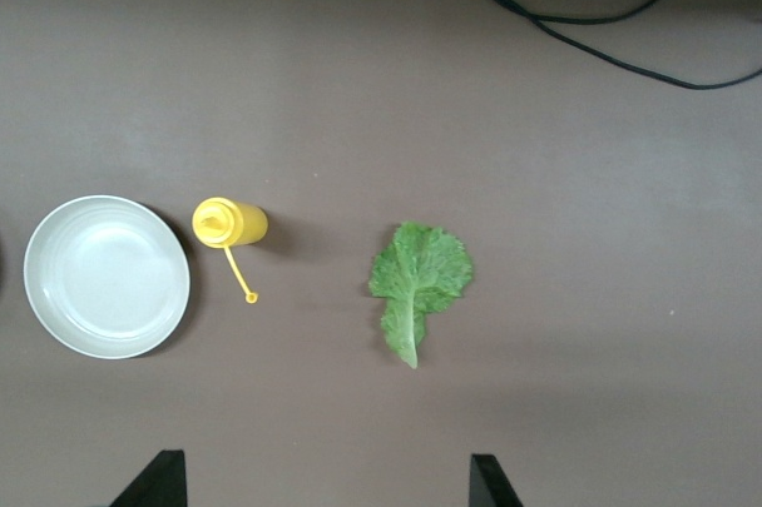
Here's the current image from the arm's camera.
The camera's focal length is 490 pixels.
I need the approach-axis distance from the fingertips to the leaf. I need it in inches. 16.8 in.
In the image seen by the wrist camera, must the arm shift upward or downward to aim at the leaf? Up.
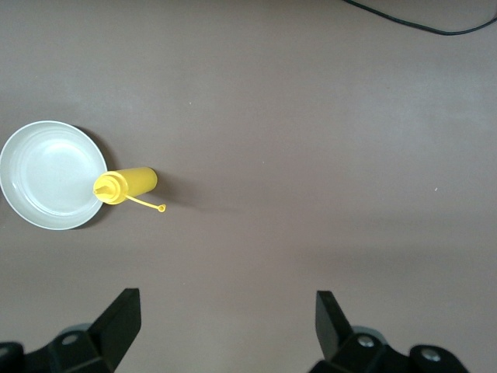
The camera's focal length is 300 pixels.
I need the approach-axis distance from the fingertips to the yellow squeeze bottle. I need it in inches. 10.2 in.
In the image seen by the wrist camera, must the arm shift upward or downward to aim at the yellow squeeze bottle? Up.
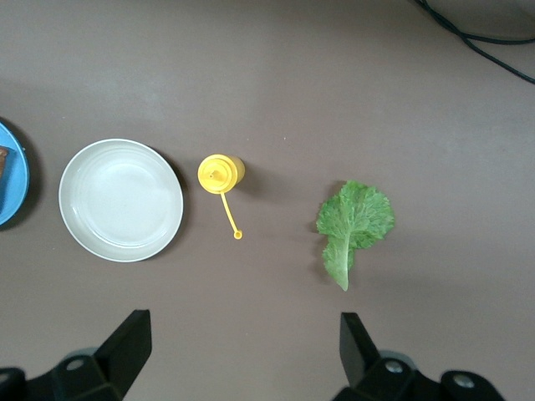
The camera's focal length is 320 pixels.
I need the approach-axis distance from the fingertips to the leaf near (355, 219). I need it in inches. 14.0 in.
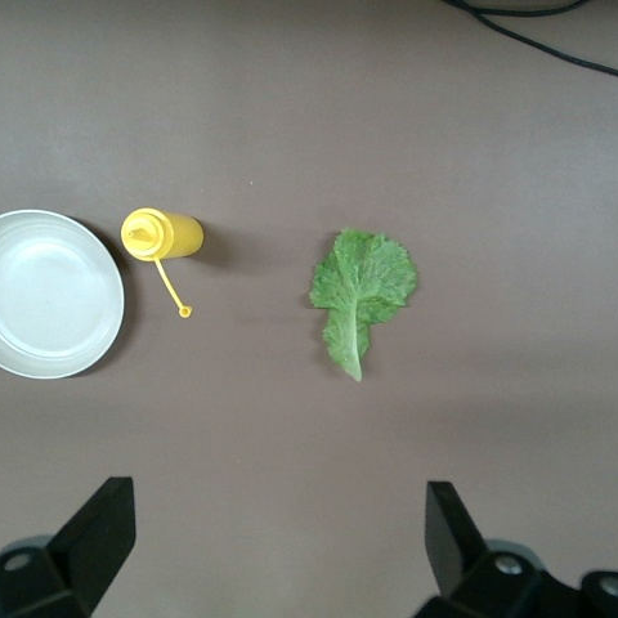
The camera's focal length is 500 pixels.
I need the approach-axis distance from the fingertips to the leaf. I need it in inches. 16.6 in.
